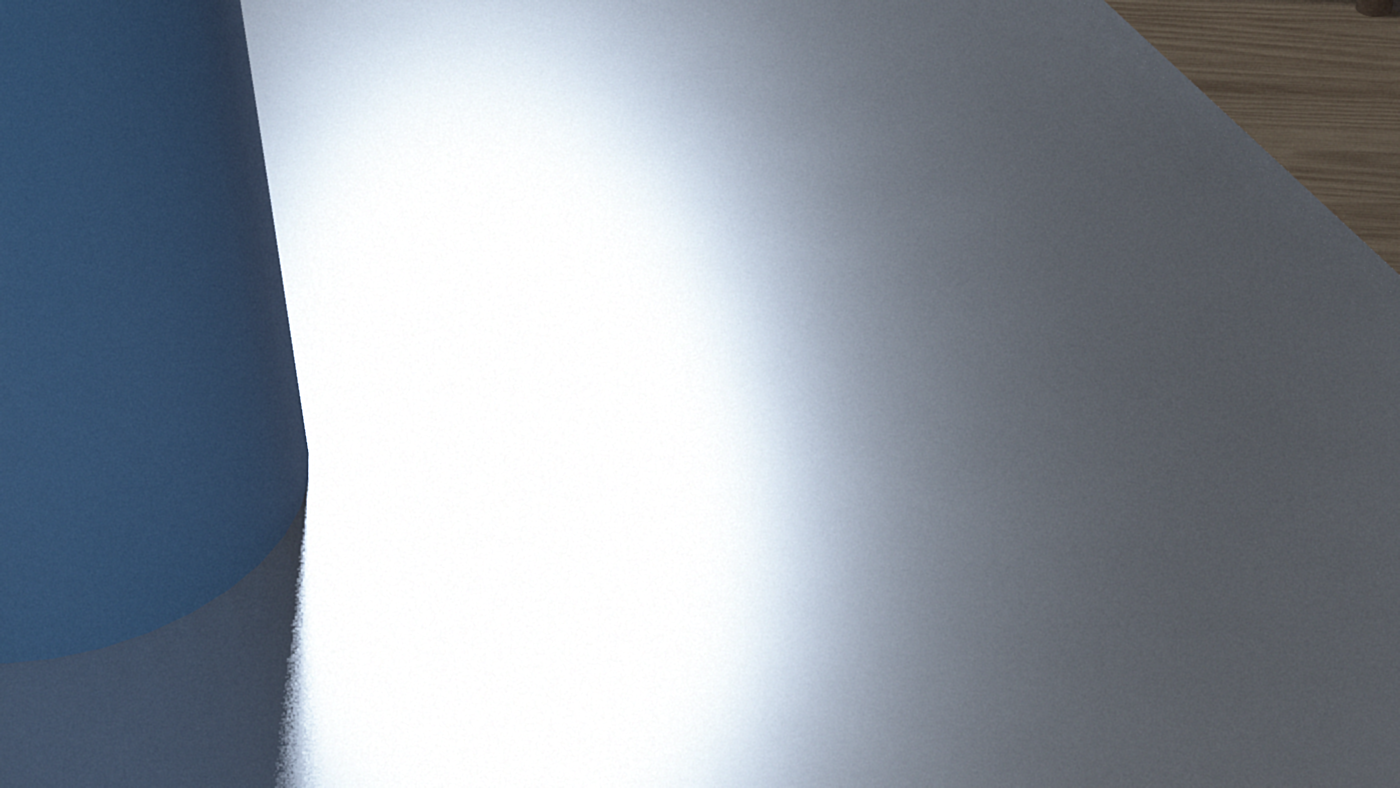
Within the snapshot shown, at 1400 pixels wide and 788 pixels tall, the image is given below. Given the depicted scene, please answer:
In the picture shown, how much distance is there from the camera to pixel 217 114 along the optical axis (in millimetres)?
301

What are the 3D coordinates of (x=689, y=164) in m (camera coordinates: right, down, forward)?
(-0.002, -0.040, 0.420)

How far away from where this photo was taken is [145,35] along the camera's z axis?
284 mm

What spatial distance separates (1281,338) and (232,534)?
163 mm

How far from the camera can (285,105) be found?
440 mm

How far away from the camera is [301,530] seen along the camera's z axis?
34.2 centimetres

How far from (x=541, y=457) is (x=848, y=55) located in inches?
5.15

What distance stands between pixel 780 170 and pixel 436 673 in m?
0.135

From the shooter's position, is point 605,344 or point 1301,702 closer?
point 1301,702

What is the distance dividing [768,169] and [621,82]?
4.1 cm

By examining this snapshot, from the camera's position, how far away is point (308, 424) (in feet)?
1.188

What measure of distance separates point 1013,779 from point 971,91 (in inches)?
6.81

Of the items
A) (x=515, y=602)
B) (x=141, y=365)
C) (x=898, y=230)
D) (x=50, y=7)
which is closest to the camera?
(x=50, y=7)

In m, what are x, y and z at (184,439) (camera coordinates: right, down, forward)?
(-0.067, 0.006, 0.314)

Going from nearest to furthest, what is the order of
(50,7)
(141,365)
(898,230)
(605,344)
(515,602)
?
(50,7) < (141,365) < (515,602) < (605,344) < (898,230)

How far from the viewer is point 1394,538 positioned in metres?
0.335

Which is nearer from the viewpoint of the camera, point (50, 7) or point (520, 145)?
point (50, 7)

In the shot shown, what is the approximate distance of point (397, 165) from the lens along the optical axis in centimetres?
42.2

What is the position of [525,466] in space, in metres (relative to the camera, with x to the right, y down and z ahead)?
(-0.026, 0.011, 0.353)

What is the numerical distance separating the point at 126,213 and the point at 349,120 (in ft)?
0.479

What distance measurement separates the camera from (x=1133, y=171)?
41.5 centimetres

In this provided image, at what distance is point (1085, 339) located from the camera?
0.375 m

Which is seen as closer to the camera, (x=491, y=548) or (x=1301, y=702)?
(x=1301, y=702)
